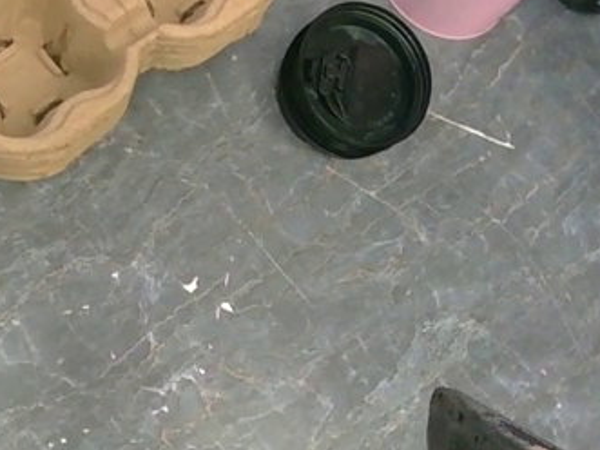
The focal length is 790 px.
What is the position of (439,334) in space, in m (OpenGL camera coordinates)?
(0.089, -0.072, -0.520)

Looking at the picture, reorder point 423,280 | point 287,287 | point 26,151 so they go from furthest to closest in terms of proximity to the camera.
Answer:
point 423,280 > point 287,287 > point 26,151

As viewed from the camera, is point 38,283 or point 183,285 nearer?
point 38,283

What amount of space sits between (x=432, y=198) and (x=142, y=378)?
0.757 ft

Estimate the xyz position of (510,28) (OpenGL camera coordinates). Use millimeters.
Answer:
(149, 140, -606)

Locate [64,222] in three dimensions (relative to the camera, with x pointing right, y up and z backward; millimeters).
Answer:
(-140, 2, -454)

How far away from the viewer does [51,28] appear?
43.0 cm

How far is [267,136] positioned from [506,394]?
0.230 meters

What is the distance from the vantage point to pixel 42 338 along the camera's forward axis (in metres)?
0.431

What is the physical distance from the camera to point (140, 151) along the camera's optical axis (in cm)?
48.3

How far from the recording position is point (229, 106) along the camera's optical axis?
1.680 ft

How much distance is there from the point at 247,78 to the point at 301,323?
16.3 cm

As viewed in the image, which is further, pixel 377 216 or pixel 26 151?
pixel 377 216

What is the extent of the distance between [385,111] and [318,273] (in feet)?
0.365

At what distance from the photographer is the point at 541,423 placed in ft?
1.730

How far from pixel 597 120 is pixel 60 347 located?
42.0 cm

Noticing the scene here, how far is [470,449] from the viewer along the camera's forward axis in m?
0.124

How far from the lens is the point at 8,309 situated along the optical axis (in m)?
0.429

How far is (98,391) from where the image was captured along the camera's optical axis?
1.425 feet

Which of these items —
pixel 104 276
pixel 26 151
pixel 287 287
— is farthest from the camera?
pixel 287 287

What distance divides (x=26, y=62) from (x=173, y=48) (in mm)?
84

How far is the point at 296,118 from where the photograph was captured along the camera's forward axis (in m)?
0.502

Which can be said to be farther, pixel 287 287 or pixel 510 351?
pixel 510 351
